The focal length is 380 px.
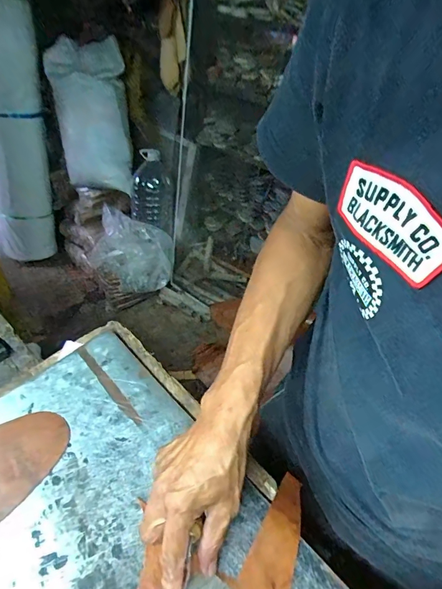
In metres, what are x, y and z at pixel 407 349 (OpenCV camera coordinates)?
(0.119, 0.035, 0.241)

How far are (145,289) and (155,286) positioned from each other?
0.050m

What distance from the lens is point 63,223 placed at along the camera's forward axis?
189.7cm

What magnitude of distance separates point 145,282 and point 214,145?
671 mm

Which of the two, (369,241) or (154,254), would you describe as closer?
(369,241)

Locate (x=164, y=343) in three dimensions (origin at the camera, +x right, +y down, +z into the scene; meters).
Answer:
(-0.251, 0.218, 1.669)

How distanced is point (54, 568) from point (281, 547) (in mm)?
207

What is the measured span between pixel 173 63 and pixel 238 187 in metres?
0.542

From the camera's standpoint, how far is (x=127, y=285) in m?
1.682

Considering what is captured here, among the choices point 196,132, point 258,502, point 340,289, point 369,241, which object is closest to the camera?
point 369,241

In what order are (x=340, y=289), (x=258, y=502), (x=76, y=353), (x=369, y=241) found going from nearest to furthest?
(x=369, y=241)
(x=340, y=289)
(x=258, y=502)
(x=76, y=353)

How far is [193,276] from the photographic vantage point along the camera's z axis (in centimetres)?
187.3

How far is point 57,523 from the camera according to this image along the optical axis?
368mm

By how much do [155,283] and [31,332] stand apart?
1.792 ft

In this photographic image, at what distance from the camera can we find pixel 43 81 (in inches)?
65.10

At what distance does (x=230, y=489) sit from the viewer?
0.329 m

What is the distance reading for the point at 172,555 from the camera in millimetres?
310

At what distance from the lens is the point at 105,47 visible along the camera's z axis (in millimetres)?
1627

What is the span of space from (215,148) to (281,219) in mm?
1357

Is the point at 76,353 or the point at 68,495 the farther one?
the point at 76,353

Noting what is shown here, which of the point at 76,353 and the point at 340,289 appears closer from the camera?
the point at 340,289

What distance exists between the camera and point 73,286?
1944 mm

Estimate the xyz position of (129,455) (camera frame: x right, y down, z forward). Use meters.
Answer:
(-0.100, 0.176, 0.413)
